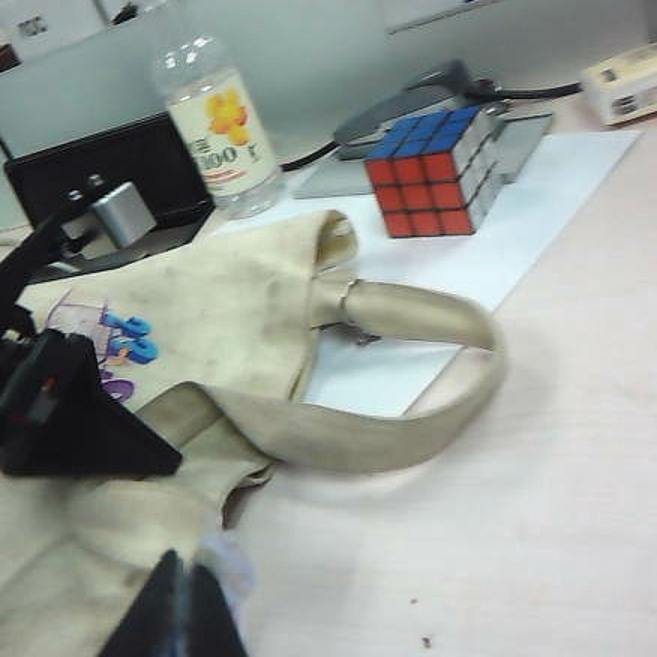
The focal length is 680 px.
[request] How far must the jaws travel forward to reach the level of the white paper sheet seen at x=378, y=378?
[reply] Around 0.200m to go.
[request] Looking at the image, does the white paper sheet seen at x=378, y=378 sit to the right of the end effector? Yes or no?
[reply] yes
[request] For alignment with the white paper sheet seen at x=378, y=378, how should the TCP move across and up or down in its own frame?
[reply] Go 0.068m to the right and 0.126m down.
